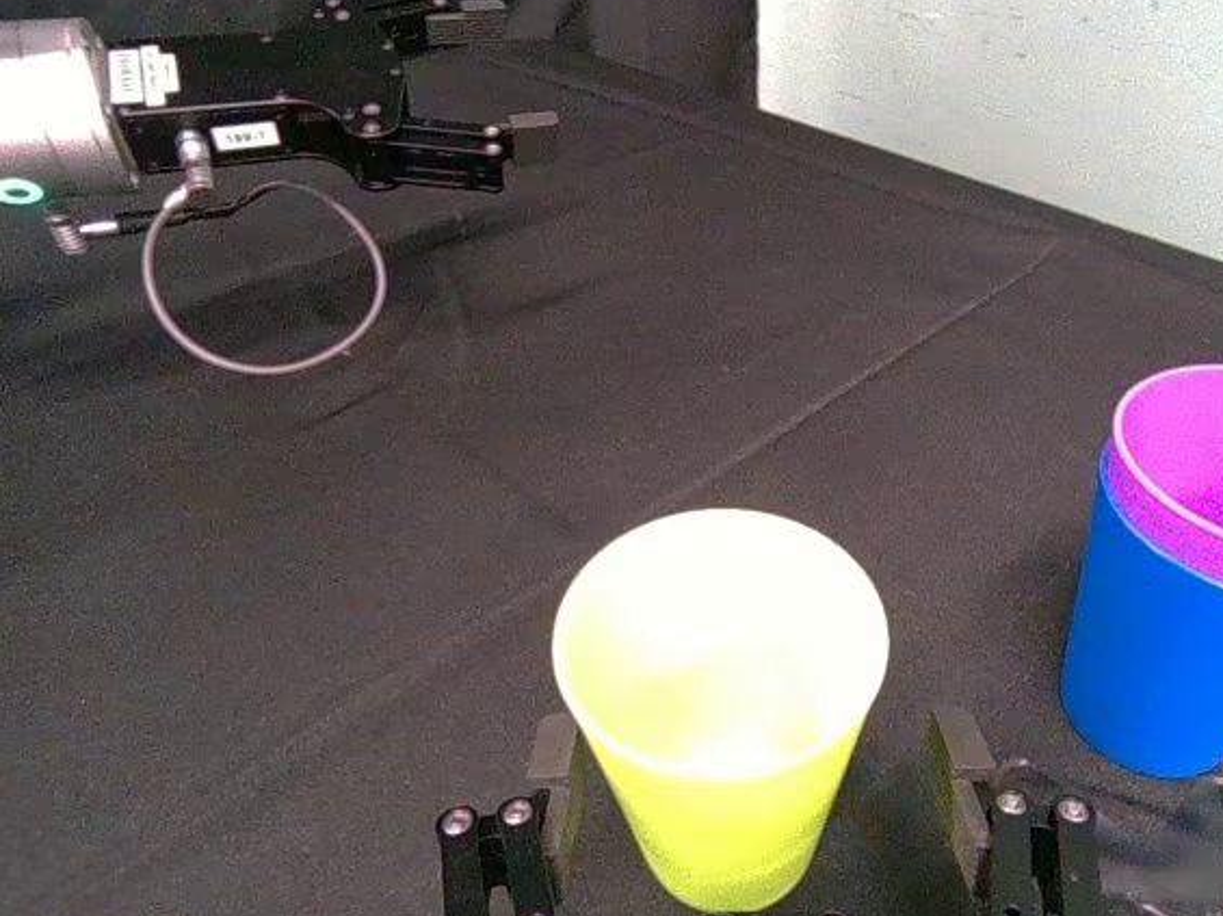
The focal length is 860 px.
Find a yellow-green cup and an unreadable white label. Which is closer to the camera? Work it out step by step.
Yellow-green cup: at (724, 635), depth ≈ 19.9 cm
Unreadable white label: at (252, 135), depth ≈ 30.3 cm
Depths: 19.9 < 30.3
Closer to the camera: yellow-green cup
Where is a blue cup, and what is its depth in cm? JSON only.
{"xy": [1180, 661], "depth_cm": 18.7}
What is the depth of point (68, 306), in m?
0.438
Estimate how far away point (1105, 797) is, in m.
0.218
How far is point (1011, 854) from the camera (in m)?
0.144
